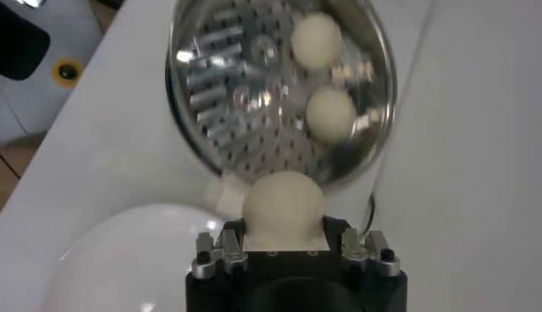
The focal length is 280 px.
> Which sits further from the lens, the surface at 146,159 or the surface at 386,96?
the surface at 146,159
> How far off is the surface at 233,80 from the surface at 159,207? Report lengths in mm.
228 mm
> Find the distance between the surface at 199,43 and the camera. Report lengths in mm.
350 mm
